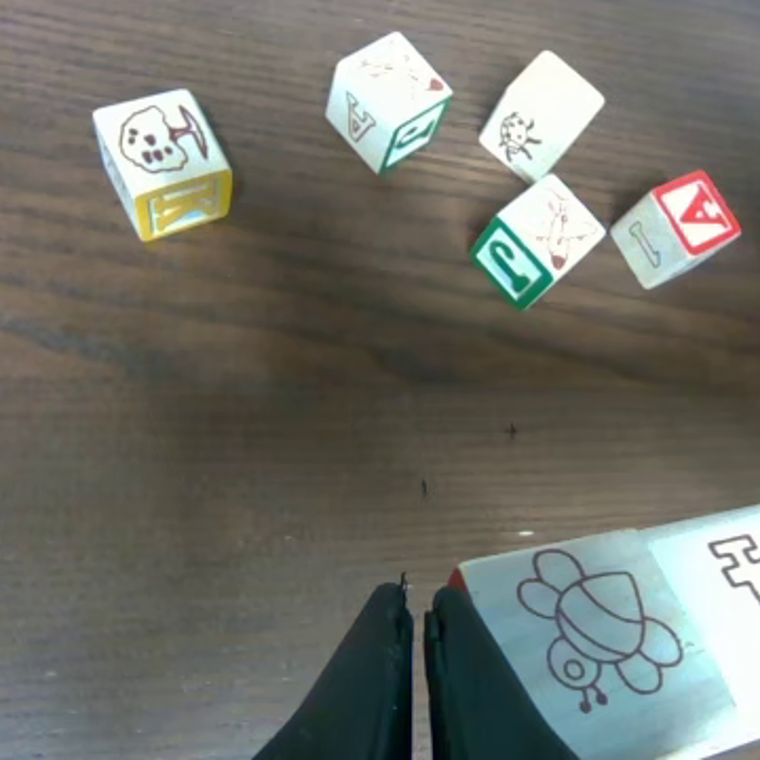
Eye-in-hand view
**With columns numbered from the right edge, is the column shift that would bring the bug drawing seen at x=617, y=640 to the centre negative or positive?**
Positive.

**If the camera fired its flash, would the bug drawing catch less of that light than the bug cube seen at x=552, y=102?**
No.

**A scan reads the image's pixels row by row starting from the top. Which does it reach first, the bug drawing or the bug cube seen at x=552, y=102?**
The bug cube.

